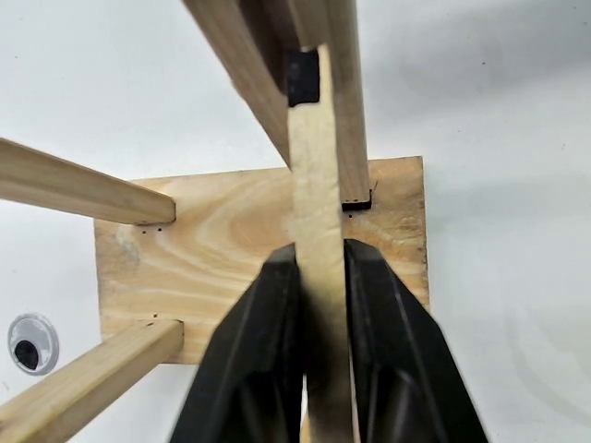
the point at column 238, row 183 z-depth (centimeters) ... 15.6
the point at column 452, row 138 to the point at column 274, row 100 depth separation (centimeters) ... 12.2
farther from lens, the point at column 532, row 132 or the crossbar at pixel column 314, row 167 ... point at column 532, row 132
the point at column 476, row 78 camera depth (centimeters) ... 19.8
the point at column 410, row 197 depth value (centimeters) ... 13.4
depth reading for the point at column 259, row 289 (centimeters) ... 6.6
